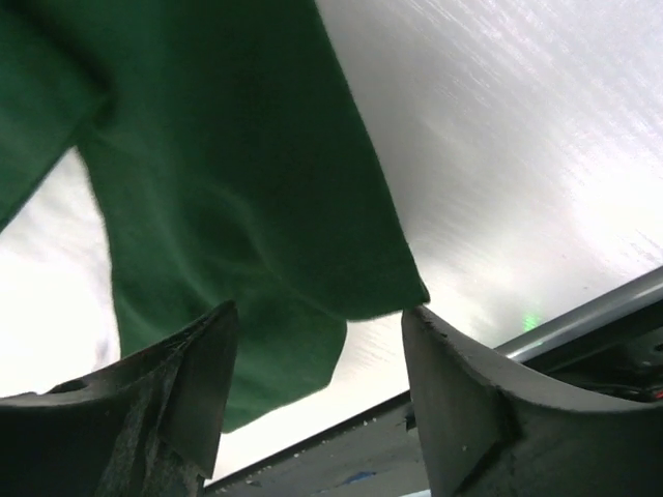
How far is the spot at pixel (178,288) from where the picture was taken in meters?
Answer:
about 0.172 meters
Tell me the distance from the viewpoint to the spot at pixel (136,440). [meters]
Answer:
about 0.069 meters
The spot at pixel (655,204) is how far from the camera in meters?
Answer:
about 0.124 meters
